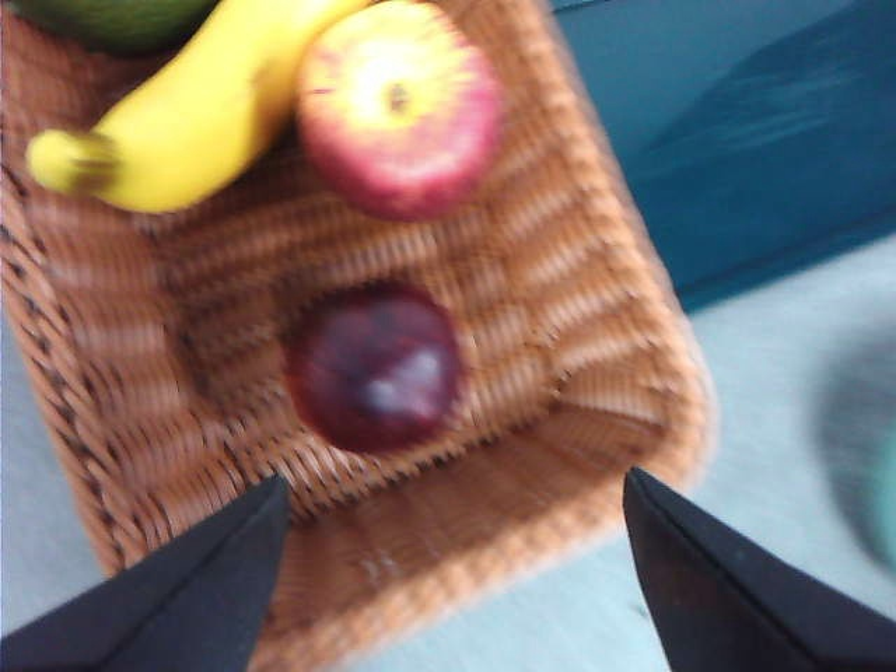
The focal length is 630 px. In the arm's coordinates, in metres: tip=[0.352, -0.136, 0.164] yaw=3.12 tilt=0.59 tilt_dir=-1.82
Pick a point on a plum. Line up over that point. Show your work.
Plum: at (375, 367)
Going straight down, the gripper lands at: (412, 484)
Offset right in the image ≈ -0.017 m
Offset up in the image ≈ 0.035 m
Image right, in the arm's axes = (cos(yaw), sin(yaw)) = (cos(3.12), sin(3.12)) = (-1.000, 0.022)
Image up, in the arm's axes = (-sin(yaw), cos(yaw)) = (-0.022, -1.000)
Move = offset right * image right + offset up * image up = -0.017 * (-1.000, 0.022) + 0.035 * (-0.022, -1.000) = (0.016, -0.035) m
New position = tip + move = (0.352, -0.136) + (0.016, -0.035) = (0.368, -0.171) m
Length of the move = sqrt(0.016^2 + (-0.035)^2) = 0.038 m
Lined up to begin with (within 0.02 m)? 0.038 >= 0.02, so no
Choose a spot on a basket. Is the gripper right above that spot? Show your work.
Basket: at (588, 364)
Going straight down, the gripper lands at: (412, 484)
Offset right in the image ≈ 0.067 m
Offset up in the image ≈ 0.044 m
Image right, in the arm's axes = (cos(yaw), sin(yaw)) = (cos(3.12), sin(3.12)) = (-1.000, 0.022)
Image up, in the arm's axes = (-sin(yaw), cos(yaw)) = (-0.022, -1.000)
Move = offset right * image right + offset up * image up = 0.067 * (-1.000, 0.022) + 0.044 * (-0.022, -1.000) = (-0.068, -0.043) m
New position = tip + move = (0.352, -0.136) + (-0.068, -0.043) = (0.284, -0.179) m
Length of the move = sqrt((-0.068)^2 + (-0.043)^2) = 0.080 m
Lined up (within 0.02 m)? 0.080 >= 0.02, so no
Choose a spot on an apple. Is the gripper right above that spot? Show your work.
Apple: at (398, 105)
Going straight down, the gripper lands at: (412, 484)
Offset right in the image ≈ -0.012 m
Offset up in the image ≈ 0.119 m
Image right, in the arm's axes = (cos(yaw), sin(yaw)) = (cos(3.12), sin(3.12)) = (-1.000, 0.022)
Image up, in the arm's axes = (-sin(yaw), cos(yaw)) = (-0.022, -1.000)
Move = offset right * image right + offset up * image up = -0.012 * (-1.000, 0.022) + 0.119 * (-0.022, -1.000) = (0.009, -0.119) m
New position = tip + move = (0.352, -0.136) + (0.009, -0.119) = (0.361, -0.255) m
Length of the move = sqrt(0.009^2 + (-0.119)^2) = 0.119 m
Lined up (within 0.02 m)? 0.119 >= 0.02, so no
